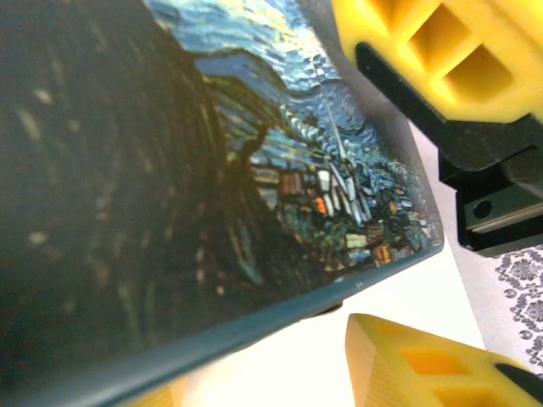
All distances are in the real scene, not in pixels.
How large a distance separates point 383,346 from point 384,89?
0.185 feet

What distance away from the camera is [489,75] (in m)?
0.064

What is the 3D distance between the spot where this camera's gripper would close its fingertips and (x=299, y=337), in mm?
69

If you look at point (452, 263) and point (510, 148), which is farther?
point (452, 263)

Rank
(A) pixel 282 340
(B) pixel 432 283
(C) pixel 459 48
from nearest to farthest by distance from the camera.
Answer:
(C) pixel 459 48 → (A) pixel 282 340 → (B) pixel 432 283

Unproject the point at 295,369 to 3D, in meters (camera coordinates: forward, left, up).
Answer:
(0.147, -0.013, -0.072)

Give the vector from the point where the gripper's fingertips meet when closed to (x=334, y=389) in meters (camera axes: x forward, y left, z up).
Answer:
(0.069, -0.033, -0.056)

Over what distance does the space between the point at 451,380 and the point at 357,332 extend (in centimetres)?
2.7

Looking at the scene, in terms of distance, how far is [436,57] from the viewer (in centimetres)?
6.6

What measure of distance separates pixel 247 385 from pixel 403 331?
2.79 inches

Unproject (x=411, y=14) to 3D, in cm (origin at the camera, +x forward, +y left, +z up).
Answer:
(6.2, -2.7, 3.6)

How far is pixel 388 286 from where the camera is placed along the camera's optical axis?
0.833 feet

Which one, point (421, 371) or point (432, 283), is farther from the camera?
point (432, 283)

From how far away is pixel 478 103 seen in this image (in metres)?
0.065

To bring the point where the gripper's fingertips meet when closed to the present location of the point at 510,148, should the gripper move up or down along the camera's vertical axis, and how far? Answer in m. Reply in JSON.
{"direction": "up", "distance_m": 0.046}

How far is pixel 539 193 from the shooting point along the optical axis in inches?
2.86

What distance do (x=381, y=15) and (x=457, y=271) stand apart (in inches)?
18.62

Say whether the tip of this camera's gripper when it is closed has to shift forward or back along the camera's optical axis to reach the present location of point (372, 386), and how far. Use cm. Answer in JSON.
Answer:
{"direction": "back", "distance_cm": 2.1}

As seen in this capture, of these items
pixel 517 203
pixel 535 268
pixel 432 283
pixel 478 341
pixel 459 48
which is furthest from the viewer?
pixel 535 268

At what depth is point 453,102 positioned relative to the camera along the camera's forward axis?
0.068 meters

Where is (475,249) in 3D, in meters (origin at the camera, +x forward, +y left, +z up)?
(0.104, -0.066, -0.014)

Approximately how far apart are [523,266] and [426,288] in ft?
0.875

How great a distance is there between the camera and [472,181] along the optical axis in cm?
11.0

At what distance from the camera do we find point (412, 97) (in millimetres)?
72

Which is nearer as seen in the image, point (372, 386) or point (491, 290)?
point (372, 386)

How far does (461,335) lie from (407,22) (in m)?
0.403

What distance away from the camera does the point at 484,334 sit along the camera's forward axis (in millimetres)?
502
